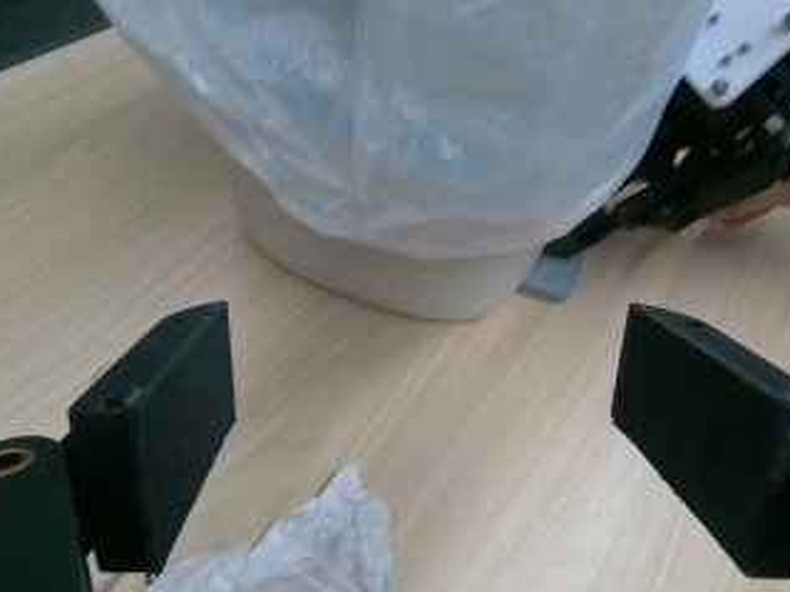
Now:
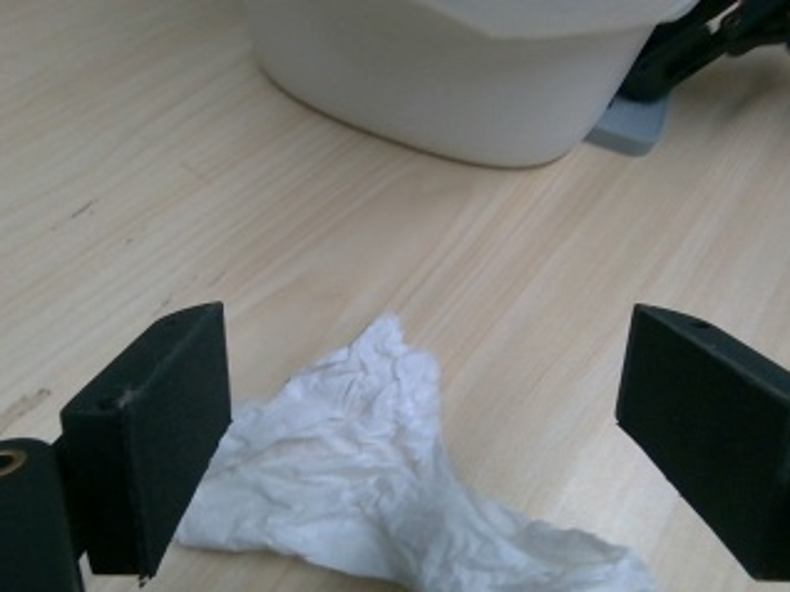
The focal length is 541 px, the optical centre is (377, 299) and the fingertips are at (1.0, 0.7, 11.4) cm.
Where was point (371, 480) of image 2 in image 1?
out of view
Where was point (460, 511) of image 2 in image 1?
out of view
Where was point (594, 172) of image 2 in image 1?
[523, 319]
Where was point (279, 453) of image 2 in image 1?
[263, 590]
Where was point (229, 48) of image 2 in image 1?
[217, 212]
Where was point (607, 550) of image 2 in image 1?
out of view
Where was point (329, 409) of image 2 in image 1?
[302, 550]
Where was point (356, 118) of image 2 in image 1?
[325, 279]
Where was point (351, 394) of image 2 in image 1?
[320, 537]
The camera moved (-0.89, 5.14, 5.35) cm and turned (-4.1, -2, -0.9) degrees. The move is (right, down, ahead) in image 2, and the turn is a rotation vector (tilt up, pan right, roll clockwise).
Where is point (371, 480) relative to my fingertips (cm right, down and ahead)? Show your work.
Same point in image 1: out of view, so can't triangulate
Depth ≈ 16.7 cm
Right of the camera = (x - centre x) * depth / focal length = (371 - 377) * 16.7 / 541 = -0.2 cm
Down from the camera = (y - centre y) * depth / focal length = (480 - 299) * 16.7 / 541 = 5.6 cm
Offset = (right, down, depth) - fingertips = (-0.2, 5.6, 16.7) - (1.0, 0.7, 11.4) = (-1.2, 4.9, 5.3) cm
Between the fingers? no
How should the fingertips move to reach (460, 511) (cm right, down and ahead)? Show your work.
Same point in image 1: out of view, so can't triangulate
Depth ≈ 15.5 cm
Right of the camera = (x - centre x) * depth / focal length = (460 - 377) * 15.5 / 541 = 2.4 cm
Down from the camera = (y - centre y) * depth / focal length = (511 - 299) * 15.5 / 541 = 6.1 cm
Offset = (right, down, depth) - fingertips = (2.4, 6.1, 15.5) - (1.0, 0.7, 11.4) = (1.4, 5.4, 4.1) cm
Between the fingers? no
